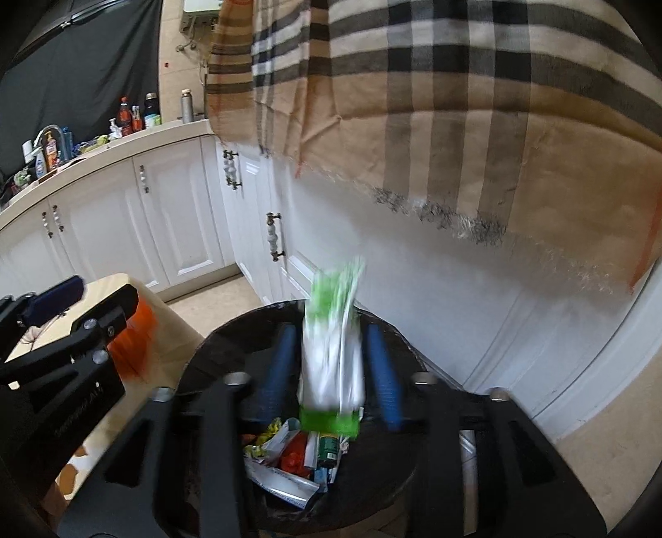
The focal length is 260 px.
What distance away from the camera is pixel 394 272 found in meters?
0.30

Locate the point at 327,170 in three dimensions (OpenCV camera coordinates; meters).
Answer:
(-0.005, -0.092, 0.232)

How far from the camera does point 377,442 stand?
0.23m

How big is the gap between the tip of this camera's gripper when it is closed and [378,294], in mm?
220

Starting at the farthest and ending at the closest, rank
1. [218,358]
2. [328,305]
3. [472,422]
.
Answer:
1. [218,358]
2. [328,305]
3. [472,422]

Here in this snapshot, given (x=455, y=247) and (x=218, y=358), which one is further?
(x=218, y=358)

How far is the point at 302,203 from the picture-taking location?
1.410 feet

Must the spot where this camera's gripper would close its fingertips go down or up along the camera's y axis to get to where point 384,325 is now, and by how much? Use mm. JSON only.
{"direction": "down", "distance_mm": 32}

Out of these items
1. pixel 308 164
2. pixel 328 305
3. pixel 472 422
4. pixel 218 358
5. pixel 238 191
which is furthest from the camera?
pixel 238 191

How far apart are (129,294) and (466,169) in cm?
21.3

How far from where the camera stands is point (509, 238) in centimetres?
16.8

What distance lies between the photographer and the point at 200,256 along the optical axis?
3.547 ft

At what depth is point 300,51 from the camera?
7.49 inches

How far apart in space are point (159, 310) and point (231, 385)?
304 millimetres

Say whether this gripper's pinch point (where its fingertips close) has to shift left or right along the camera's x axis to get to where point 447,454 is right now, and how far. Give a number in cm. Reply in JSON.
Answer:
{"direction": "right", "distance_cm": 2.7}

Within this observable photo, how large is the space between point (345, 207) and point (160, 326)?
1.005ft

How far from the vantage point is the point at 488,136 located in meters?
0.12

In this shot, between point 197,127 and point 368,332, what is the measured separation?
102.5cm

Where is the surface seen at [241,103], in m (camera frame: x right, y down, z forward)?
(-0.161, -0.290, 0.364)

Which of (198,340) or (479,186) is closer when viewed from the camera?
(479,186)

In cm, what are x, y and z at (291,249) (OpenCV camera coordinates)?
(-8.7, -3.6, 53.5)

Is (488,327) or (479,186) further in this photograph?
(488,327)

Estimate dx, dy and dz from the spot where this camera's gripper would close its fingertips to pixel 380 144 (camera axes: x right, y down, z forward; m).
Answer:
(0.036, -0.131, 0.050)

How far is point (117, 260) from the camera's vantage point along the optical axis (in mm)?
811

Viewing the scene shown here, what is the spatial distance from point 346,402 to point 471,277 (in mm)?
176

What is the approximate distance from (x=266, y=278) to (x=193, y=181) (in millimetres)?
534

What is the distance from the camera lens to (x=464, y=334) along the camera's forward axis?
238 millimetres
